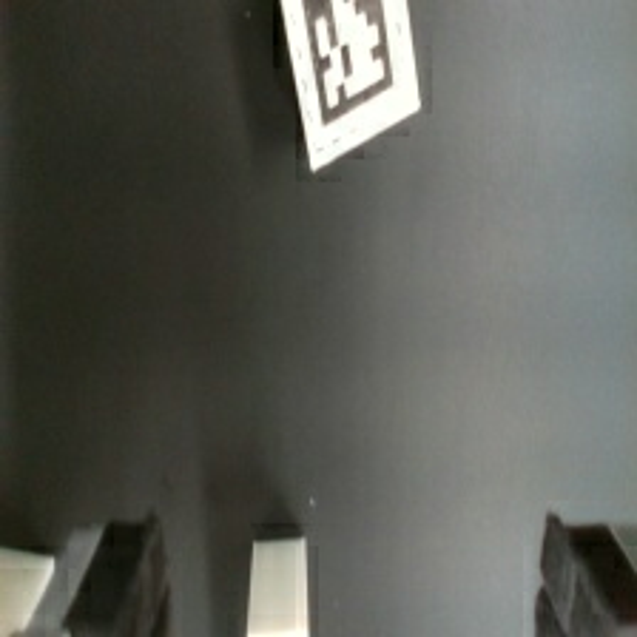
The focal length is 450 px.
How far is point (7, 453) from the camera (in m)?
0.16
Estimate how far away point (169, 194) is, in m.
0.15
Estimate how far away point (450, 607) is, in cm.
19.1
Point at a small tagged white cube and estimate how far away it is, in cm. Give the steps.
Location: (277, 607)
Opposite edges: (251, 587), (305, 587)
Size in the image = 305 - 251 = 54 px
True size ~ 2.0 cm
Distance from the camera = focal length * true size / size in the image = 450 * 2.0 / 54 = 16.7 cm
